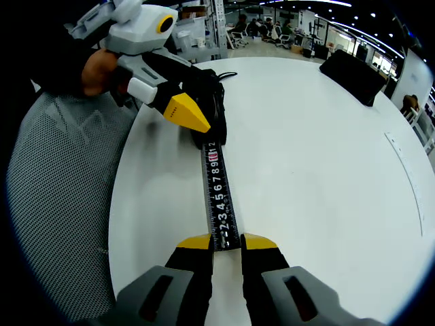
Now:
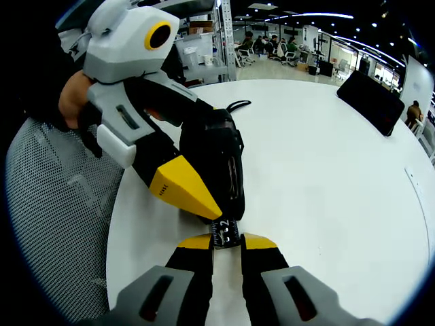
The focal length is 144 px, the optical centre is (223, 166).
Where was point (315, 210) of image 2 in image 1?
[287, 143]
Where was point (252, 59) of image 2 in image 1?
[246, 41]
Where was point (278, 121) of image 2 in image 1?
[259, 86]
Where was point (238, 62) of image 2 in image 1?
[232, 44]
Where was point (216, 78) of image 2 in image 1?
[208, 58]
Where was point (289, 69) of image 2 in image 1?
[284, 51]
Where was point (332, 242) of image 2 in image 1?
[305, 168]
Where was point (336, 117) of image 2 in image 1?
[314, 85]
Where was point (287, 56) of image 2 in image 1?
[282, 38]
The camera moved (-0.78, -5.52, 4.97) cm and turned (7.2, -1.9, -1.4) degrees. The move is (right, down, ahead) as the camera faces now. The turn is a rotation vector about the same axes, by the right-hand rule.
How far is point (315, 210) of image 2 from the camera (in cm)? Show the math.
In image 1: (287, 143)
Lens distortion: too large to triangulate
Depth by eye ~ 12.9 cm
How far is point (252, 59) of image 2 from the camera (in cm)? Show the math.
In image 1: (246, 41)
Lens distortion: too large to triangulate
Depth by eye ~ 370.9 cm
